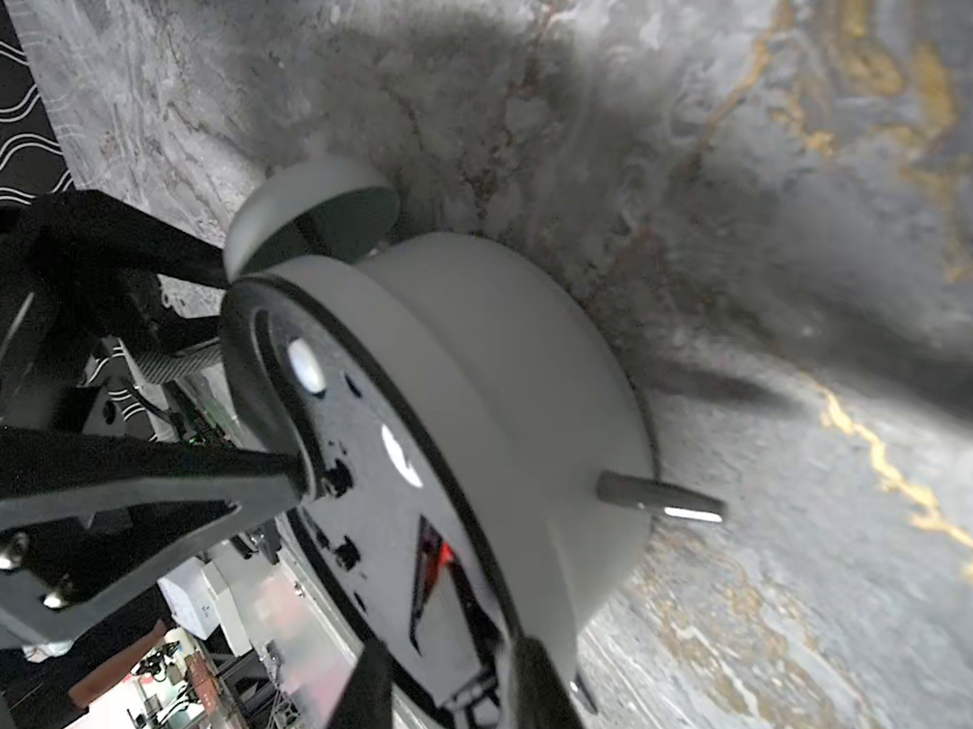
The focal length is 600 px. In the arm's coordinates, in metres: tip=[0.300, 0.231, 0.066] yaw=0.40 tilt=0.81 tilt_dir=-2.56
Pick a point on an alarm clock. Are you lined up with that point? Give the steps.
Alarm clock: at (441, 559)
Going straight down, the gripper lands at: (566, 571)
Gap right in the picture ≈ -0.018 m
Gap up in the picture ≈ -0.001 m
Picture right, in the arm's axes = (cos(yaw), sin(yaw)) = (cos(0.40), sin(0.40)) = (0.921, 0.389)
Picture up, in the arm's axes = (-sin(yaw), cos(yaw)) = (-0.389, 0.921)
Move = gap right × picture right + gap up × picture up = -0.018 × (0.921, 0.389) + (-0.001) × (-0.389, 0.921) = (-0.016, -0.008) m
Goal = tip + move = (0.300, 0.231) + (-0.016, -0.008) = (0.284, 0.223) m
Length of the move = √((-0.016)² + (-0.008)²) = 0.018 m
Lined up (within 0.02 m)? 0.018 < 0.02, so yes
